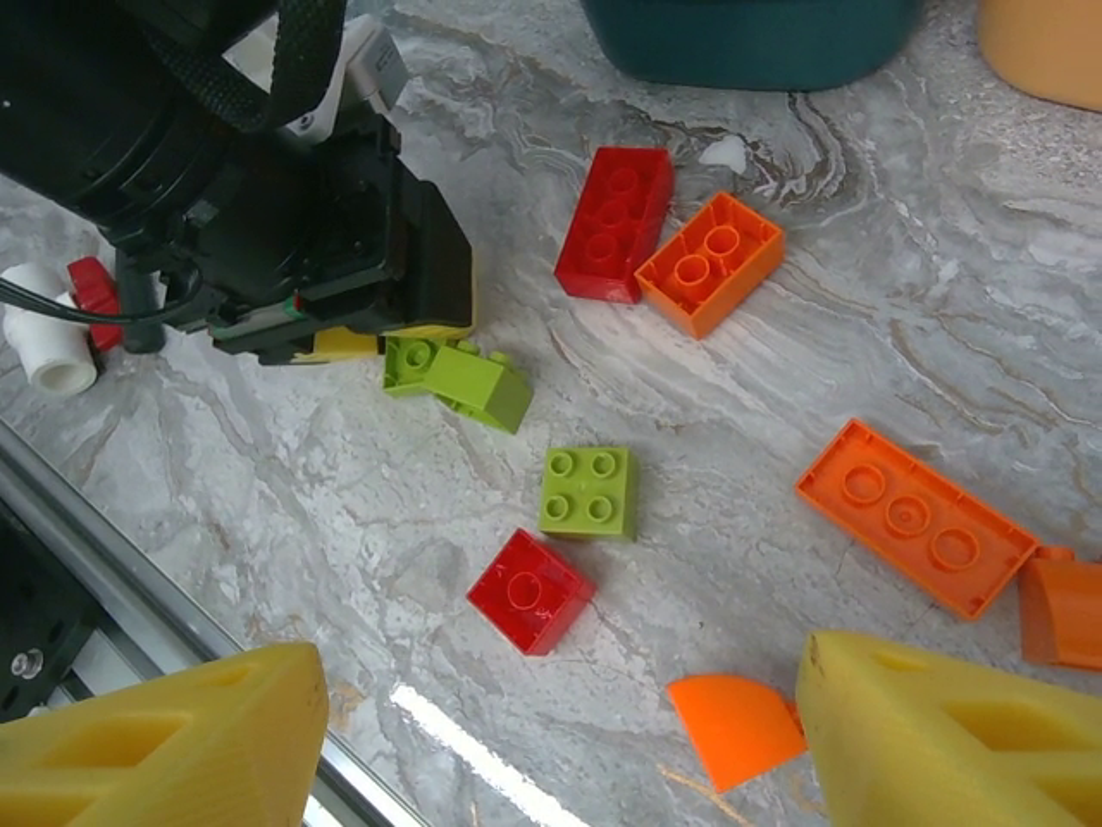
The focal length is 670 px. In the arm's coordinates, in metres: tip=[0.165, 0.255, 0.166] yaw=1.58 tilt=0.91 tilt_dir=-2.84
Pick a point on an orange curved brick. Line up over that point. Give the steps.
Orange curved brick: pixel (744, 731)
Spot straight below the gripper: (709, 688)
Gap right in the image: about 0.010 m
Gap up in the image: about -0.012 m
Image right, in the arm's axes = (cos(yaw), sin(yaw)) = (cos(1.58), sin(1.58)) = (-0.009, 1.000)
Image up, in the arm's axes = (-sin(yaw), cos(yaw)) = (-1.000, -0.009)
Move = gap right * image right + gap up * image up = 0.010 * (-0.009, 1.000) + (-0.012) * (-1.000, -0.009) = (0.012, 0.010) m
Target = tip + move = (0.165, 0.255) + (0.012, 0.010) = (0.177, 0.265) m
Distance to move = sqrt(0.012^2 + 0.010^2) = 0.016 m
Already lined up (within 0.02 m)? 0.016 < 0.02, so yes
